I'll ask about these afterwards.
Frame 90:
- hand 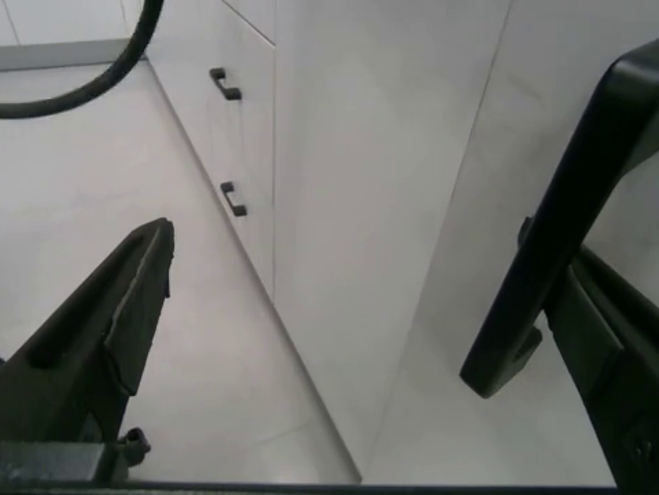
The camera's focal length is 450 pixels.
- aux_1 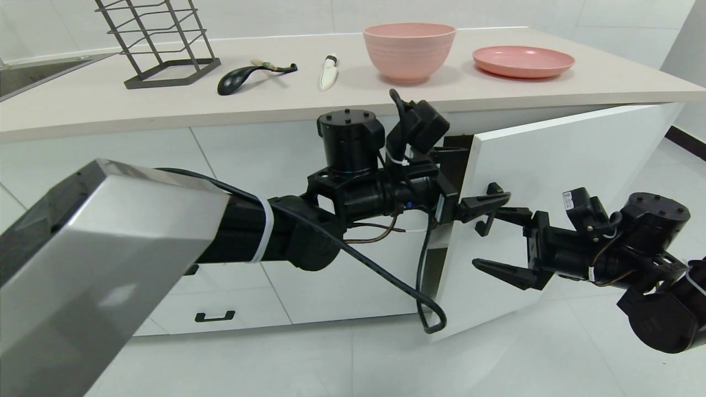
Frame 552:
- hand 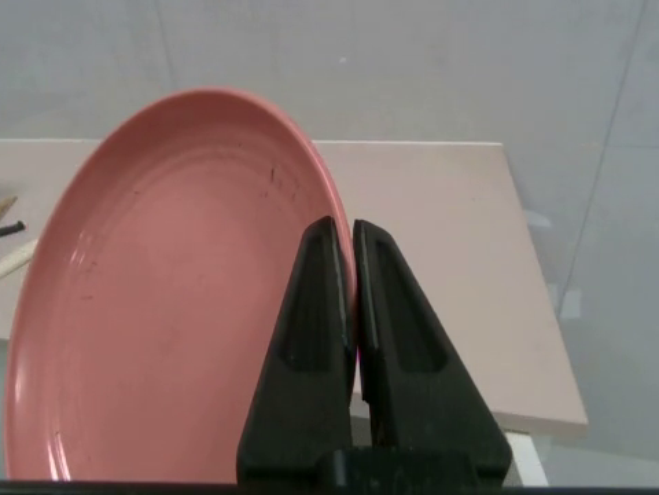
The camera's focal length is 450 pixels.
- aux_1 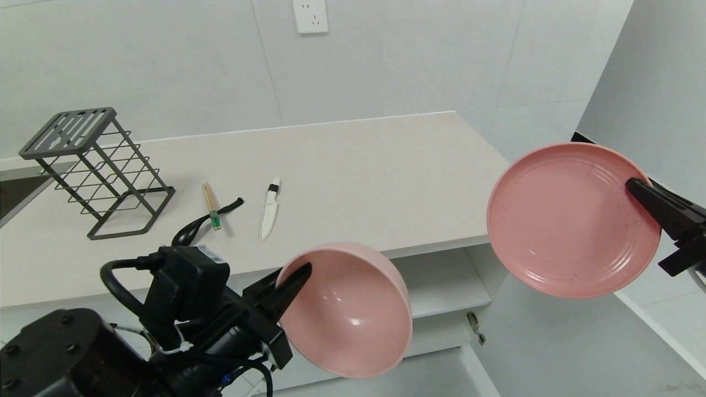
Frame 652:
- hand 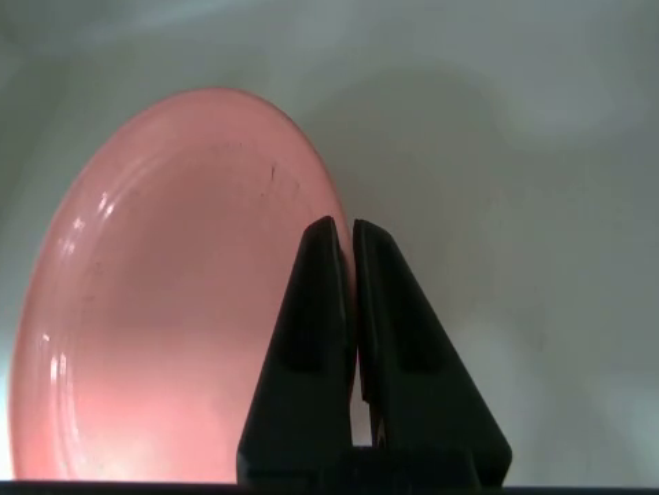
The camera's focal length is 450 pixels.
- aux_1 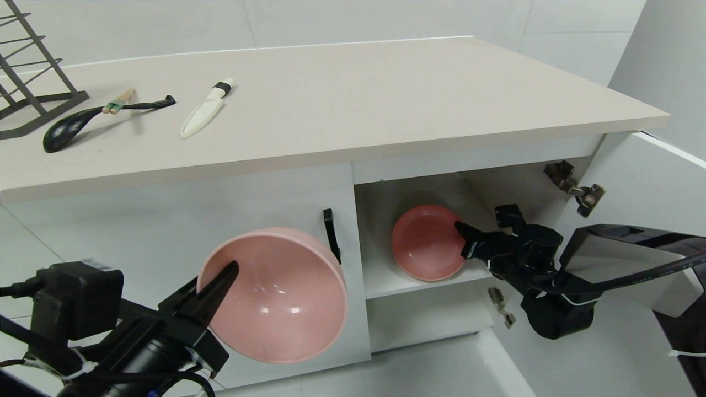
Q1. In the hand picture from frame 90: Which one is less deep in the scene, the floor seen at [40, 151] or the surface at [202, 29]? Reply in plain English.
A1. The surface at [202, 29] is the nearer one.

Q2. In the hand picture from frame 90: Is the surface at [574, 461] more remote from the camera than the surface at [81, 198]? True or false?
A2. false

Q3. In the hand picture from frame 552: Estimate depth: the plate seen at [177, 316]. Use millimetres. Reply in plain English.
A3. It's about 168 mm away.

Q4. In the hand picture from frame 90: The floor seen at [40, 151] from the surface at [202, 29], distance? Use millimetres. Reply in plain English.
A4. Somewhere around 845 mm.

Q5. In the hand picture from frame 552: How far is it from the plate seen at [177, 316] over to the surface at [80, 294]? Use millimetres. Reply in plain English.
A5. It's about 57 mm.

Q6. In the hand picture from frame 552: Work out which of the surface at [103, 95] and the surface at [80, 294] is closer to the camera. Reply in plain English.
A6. Pretty sure it's the surface at [80, 294].

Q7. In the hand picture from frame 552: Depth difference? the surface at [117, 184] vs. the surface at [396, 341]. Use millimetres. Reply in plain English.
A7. 98 mm, approximately.

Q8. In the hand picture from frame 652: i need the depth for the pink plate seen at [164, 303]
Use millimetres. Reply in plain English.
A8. Maybe 170 mm.

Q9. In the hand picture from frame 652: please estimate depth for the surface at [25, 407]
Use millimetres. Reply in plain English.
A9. Looks like 176 mm.

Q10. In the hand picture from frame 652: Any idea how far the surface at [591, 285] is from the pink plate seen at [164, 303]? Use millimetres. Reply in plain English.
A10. The distance is about 173 mm.

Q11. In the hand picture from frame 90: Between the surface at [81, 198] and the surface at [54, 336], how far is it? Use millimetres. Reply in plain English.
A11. The distance is about 1253 mm.

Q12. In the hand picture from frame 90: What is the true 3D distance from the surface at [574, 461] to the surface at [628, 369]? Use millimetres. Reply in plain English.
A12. roughly 195 mm

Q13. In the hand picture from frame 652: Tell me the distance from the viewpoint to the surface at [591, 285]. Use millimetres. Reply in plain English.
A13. The depth is 188 mm.

